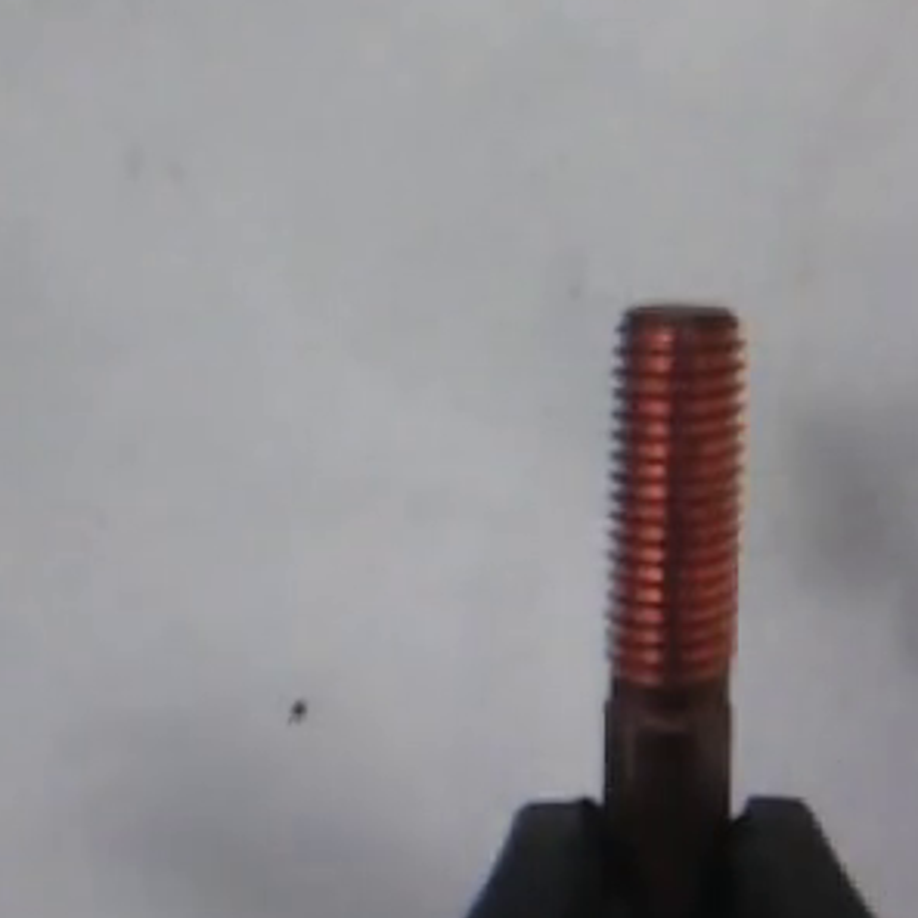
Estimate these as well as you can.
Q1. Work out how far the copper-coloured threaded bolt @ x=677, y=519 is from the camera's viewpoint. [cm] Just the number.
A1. 10.2

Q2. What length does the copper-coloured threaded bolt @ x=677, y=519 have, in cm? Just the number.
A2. 2.6

